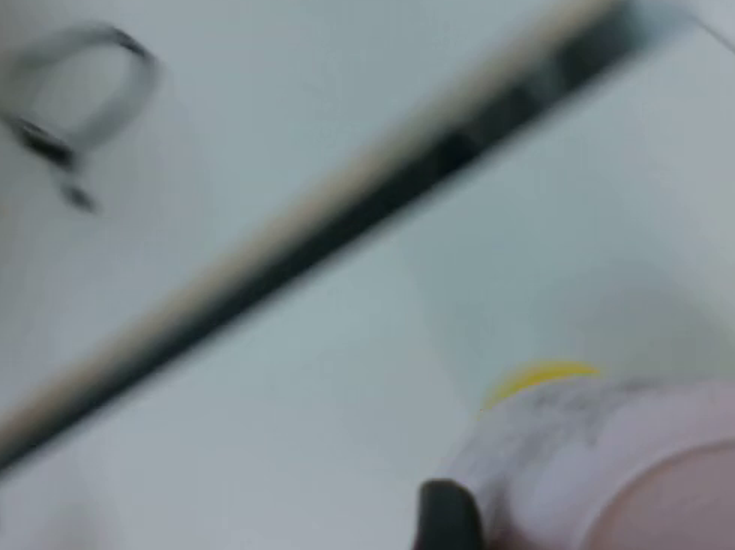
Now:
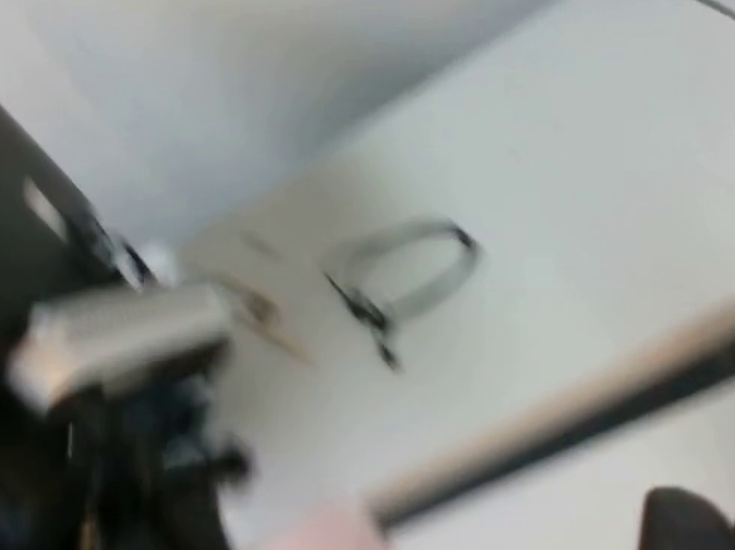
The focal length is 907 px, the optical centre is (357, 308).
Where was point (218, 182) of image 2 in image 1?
out of view
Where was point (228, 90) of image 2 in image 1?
out of view
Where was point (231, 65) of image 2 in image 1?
out of view
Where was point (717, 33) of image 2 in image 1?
out of view
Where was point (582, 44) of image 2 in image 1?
out of view
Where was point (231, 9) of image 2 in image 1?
out of view
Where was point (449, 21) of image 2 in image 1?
out of view
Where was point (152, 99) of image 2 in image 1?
out of view
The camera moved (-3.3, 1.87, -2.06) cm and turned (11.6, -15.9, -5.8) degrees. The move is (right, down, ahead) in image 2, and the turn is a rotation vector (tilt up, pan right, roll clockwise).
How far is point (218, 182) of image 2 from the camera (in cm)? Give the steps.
Match in image 1: out of view, so can't triangulate
Depth: about 123.6 cm
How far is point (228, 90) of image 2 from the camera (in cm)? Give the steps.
Match in image 1: out of view, so can't triangulate
Depth: about 116.2 cm
